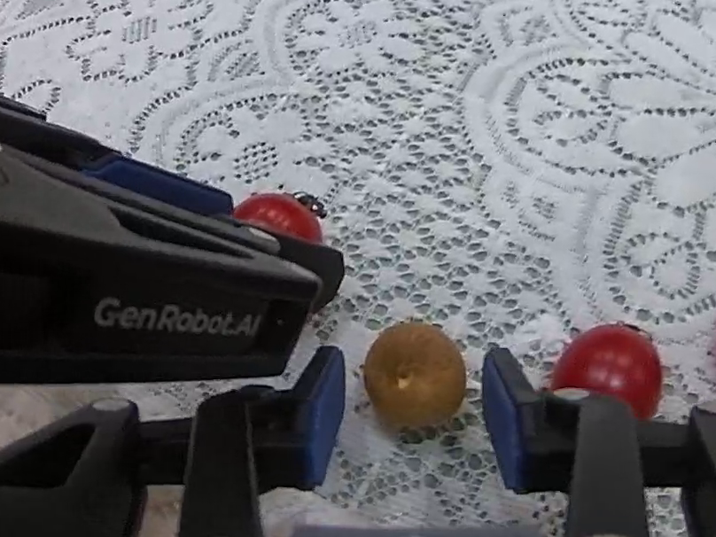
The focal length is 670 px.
1. Scanning the photo from its left edge to its right, does the centre come before or after the red fruit located at (610, 359)?
before
2. Knock the red fruit located at (610, 359) into the brown round fruit located at (413, 370): which way does the brown round fruit located at (413, 370) go on camera, right or left?
left
